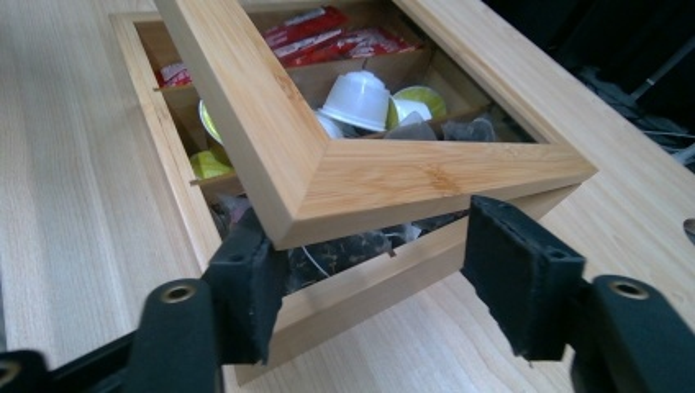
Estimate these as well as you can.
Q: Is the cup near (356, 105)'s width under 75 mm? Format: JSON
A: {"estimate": true}
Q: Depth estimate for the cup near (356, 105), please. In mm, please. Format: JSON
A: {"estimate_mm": 235}
